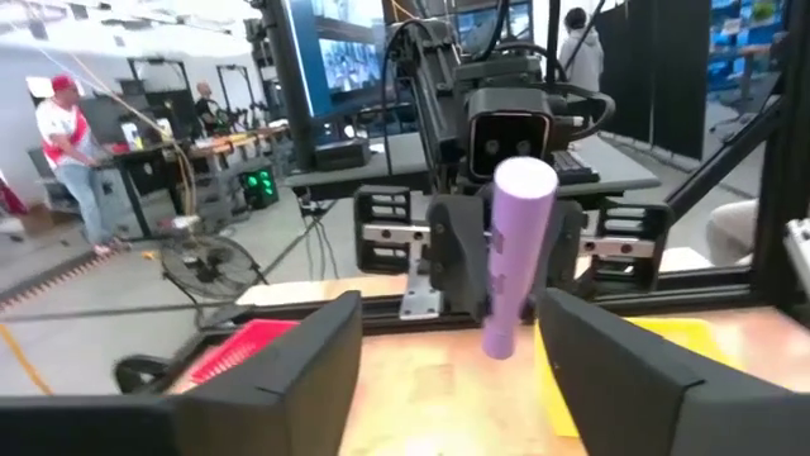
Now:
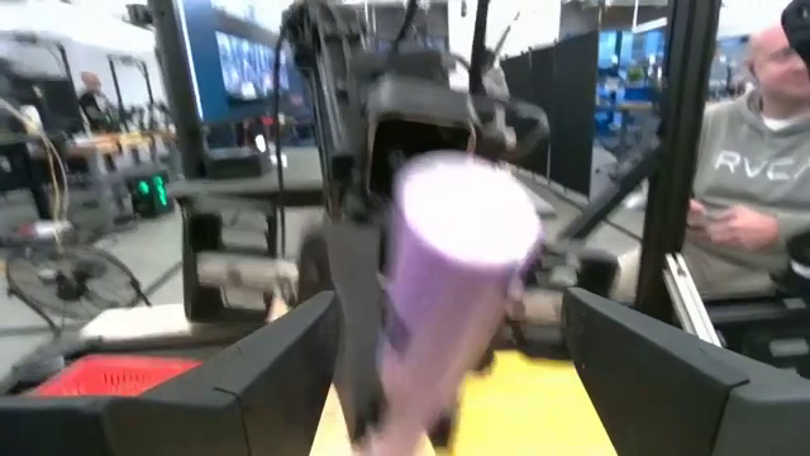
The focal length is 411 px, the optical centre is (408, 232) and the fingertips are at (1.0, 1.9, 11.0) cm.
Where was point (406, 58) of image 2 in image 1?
[498, 65]
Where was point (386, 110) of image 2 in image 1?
[482, 112]
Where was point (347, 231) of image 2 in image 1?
[460, 199]
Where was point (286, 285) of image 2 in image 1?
[420, 238]
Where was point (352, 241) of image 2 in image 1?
[465, 206]
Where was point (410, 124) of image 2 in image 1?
[501, 117]
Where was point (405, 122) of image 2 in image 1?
[497, 116]
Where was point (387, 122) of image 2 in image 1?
[483, 117]
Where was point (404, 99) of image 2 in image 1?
[495, 103]
